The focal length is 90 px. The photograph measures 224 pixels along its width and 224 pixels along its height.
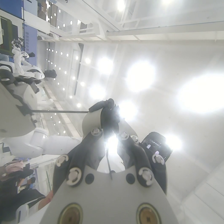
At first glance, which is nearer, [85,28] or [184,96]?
[184,96]

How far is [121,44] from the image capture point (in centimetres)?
480.6

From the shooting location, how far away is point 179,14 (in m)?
3.260

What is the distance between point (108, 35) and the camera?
4.887m

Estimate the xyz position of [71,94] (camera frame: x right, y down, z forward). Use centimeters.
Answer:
(-292.7, -127.8, 679.8)

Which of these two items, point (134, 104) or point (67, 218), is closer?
point (67, 218)

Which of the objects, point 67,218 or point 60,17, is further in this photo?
point 60,17

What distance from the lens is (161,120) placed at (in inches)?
155.36

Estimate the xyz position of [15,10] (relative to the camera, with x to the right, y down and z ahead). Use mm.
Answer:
(-3588, -3759, 3504)

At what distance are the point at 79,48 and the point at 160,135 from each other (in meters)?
7.315

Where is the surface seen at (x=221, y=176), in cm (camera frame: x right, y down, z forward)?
(384.0, 226.1, 329.7)

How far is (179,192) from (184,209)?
70.4cm

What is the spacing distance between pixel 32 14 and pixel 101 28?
3.151m

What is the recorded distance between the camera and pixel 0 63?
1597 mm

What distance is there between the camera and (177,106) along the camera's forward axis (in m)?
3.590

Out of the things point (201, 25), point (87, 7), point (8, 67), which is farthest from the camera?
point (87, 7)

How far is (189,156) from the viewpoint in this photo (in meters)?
3.626

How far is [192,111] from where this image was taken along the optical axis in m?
3.465

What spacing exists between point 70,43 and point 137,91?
5760 mm

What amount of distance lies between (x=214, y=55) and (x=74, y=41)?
7114 millimetres

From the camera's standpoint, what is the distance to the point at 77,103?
6.501 meters

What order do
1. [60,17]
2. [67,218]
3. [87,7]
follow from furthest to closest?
[60,17] > [87,7] > [67,218]

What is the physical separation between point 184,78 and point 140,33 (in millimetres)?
2622
